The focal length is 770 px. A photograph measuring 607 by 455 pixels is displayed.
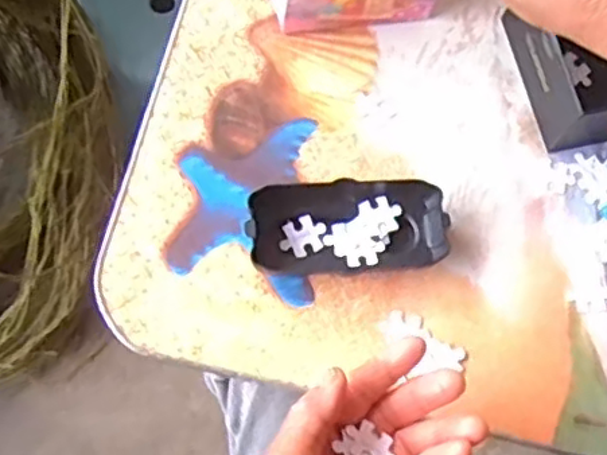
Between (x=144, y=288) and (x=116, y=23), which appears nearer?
(x=144, y=288)

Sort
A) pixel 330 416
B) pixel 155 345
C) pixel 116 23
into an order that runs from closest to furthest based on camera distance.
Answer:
pixel 330 416 → pixel 155 345 → pixel 116 23

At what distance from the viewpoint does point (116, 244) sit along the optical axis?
43.1 centimetres

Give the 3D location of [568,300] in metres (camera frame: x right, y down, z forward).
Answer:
(0.155, 0.043, 0.446)

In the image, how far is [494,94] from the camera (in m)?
0.49

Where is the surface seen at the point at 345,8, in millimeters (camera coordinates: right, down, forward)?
(25, -133, 469)

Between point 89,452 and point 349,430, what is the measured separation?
61.2cm

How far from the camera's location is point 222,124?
18.20 inches

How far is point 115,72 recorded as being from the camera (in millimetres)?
840

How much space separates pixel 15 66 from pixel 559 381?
28.16 inches

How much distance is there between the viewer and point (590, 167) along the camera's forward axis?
47.2cm

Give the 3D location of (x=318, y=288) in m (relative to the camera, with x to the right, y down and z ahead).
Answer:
(0.008, 0.035, 0.435)

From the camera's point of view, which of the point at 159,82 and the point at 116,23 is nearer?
the point at 159,82

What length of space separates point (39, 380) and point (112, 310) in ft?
1.82

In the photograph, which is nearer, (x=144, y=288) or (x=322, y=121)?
(x=144, y=288)

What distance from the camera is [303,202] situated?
0.44 metres

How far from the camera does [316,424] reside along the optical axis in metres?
0.33

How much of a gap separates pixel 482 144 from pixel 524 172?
0.03 meters

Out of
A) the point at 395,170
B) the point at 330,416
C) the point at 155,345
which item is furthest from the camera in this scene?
the point at 395,170

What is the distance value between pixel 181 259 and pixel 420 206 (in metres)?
0.14

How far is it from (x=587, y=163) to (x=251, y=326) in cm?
23.1

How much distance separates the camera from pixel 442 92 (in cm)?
48.6

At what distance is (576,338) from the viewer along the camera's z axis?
1.449 feet
